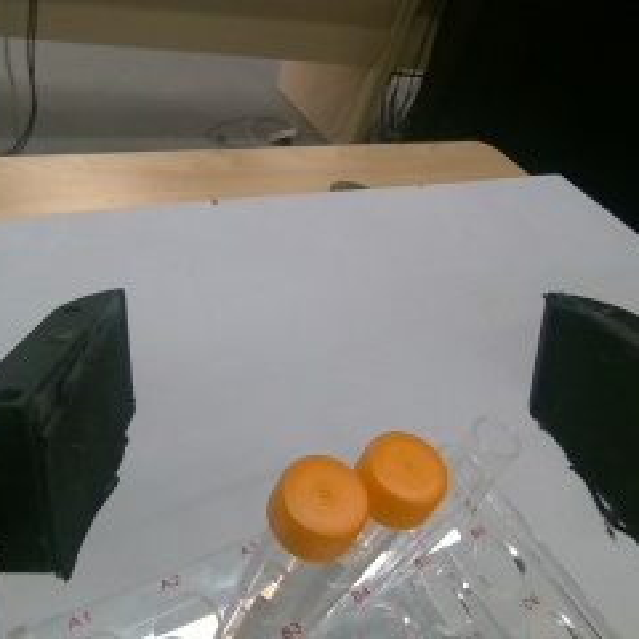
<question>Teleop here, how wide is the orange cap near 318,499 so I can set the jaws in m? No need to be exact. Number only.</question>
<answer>0.02</answer>
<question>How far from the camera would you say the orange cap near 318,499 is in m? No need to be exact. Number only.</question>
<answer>0.12</answer>
